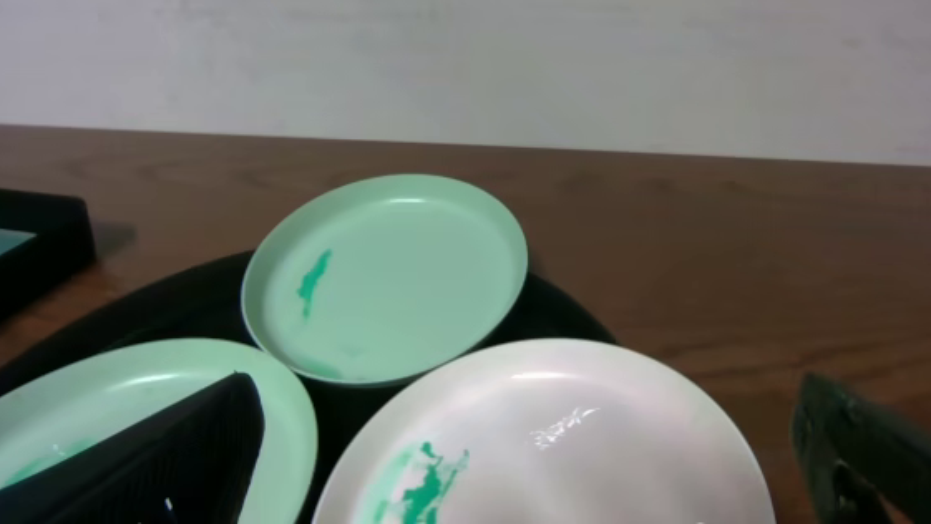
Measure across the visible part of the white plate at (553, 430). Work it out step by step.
True size: about 17.6 cm
Opposite edges: (360, 431), (737, 431)
Apparent size = 737 - 360 = 377 px
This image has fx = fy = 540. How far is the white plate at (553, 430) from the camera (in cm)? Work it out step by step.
Depth = focal length * true size / apparent size = 540 * 17.6 / 377 = 25.2 cm
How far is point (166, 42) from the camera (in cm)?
59.2
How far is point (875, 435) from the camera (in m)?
0.074
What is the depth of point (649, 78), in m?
0.561
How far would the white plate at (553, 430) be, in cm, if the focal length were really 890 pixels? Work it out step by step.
Depth = focal length * true size / apparent size = 890 * 17.6 / 377 = 41.5 cm
